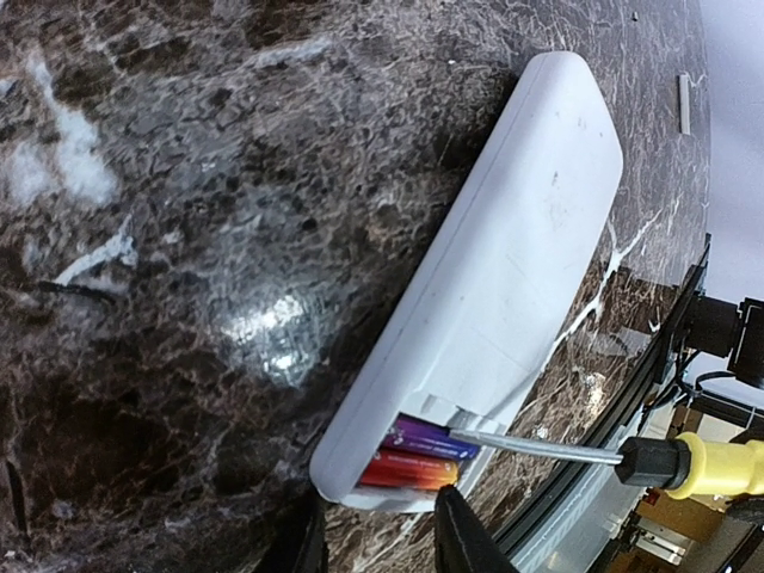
The gripper needs to line up with the screwdriver at (688,466); what side-to-side move does that take?
Estimate: 79 mm to the right.

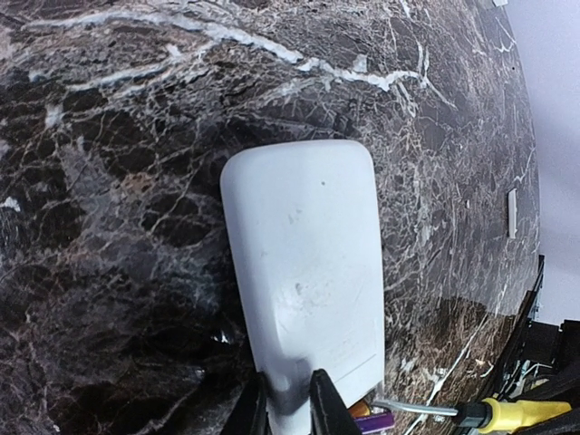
The gripper needs to line up with the screwdriver at (490,416); what side-to-side move does that take?
Estimate: 100 mm to the right.

